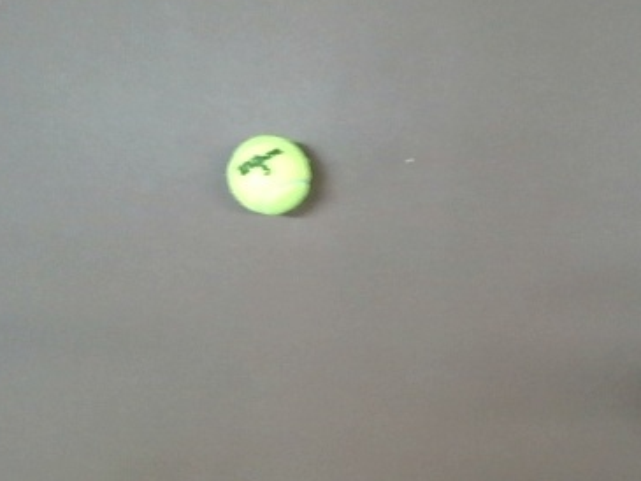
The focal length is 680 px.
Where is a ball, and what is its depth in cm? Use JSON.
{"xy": [267, 171], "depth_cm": 56.8}
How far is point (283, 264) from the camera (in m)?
0.64
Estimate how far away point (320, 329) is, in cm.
65.0
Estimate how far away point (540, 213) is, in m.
0.62
